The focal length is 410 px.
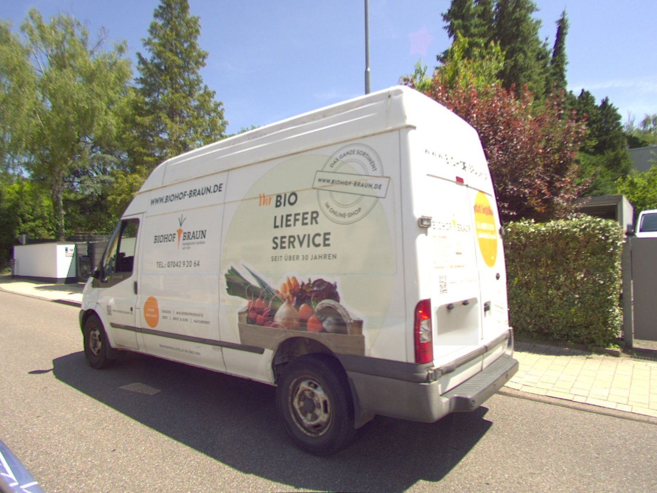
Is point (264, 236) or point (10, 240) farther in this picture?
point (10, 240)

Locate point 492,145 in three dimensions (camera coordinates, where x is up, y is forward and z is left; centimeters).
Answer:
(54, 227, -90)

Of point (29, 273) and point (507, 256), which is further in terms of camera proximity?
point (29, 273)

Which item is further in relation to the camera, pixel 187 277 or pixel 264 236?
pixel 187 277

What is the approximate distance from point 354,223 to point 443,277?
0.72 meters

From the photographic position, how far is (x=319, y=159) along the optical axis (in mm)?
3038

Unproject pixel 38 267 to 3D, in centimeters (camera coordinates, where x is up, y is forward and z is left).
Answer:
(-102, 2003, 1437)

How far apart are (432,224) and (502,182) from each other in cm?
45

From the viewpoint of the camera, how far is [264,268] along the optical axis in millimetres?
3246

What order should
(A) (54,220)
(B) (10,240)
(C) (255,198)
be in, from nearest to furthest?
(C) (255,198) → (B) (10,240) → (A) (54,220)

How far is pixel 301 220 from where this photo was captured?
3.08 meters

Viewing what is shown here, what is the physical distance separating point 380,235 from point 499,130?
2.98 feet

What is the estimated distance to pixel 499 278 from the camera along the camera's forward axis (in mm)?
2192

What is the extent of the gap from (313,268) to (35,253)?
22630 millimetres

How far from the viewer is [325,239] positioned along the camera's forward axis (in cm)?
293

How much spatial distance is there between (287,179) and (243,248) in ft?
2.29

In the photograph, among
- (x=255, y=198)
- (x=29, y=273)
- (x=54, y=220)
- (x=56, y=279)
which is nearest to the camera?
(x=255, y=198)

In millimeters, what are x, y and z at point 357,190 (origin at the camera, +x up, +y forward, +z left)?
(375, 2835, -197)

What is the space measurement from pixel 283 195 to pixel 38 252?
21.9 meters

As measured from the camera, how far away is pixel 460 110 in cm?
244

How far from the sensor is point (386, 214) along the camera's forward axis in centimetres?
266

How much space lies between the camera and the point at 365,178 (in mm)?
2787

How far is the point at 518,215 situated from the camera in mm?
2190
